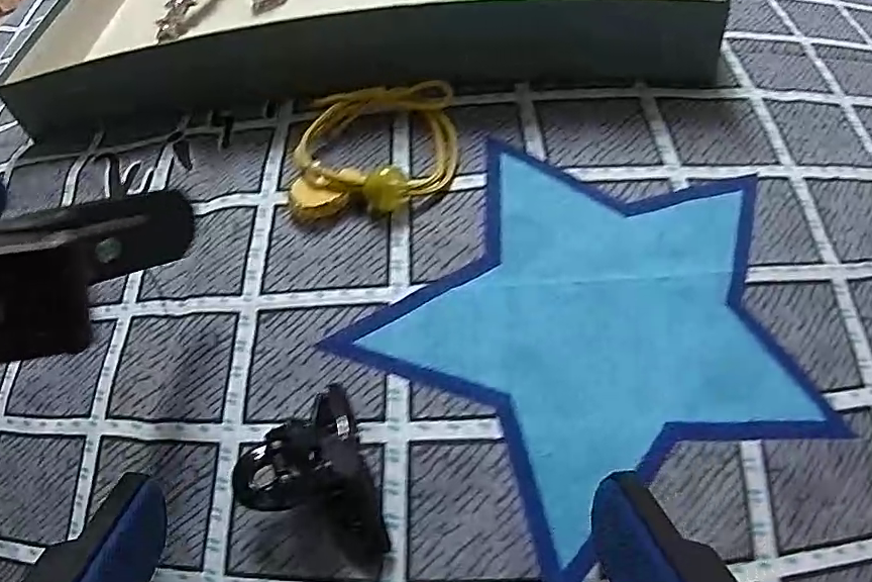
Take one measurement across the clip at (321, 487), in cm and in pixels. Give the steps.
Real size ≈ 2.7 cm
Opposite edges: (253, 510), (371, 472)
Size in the image = √((371 - 253)² + (510 - 472)²) = 124 px
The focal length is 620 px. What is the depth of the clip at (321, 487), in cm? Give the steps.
Distance = focal length · real size / size in the image = 620 · 2.7 / 124 = 13.5 cm
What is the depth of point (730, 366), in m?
0.138
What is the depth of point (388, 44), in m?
0.195
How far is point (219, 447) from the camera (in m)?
0.154
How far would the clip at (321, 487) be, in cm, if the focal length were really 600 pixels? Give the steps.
Distance = focal length · real size / size in the image = 600 · 2.7 / 124 = 13.1 cm
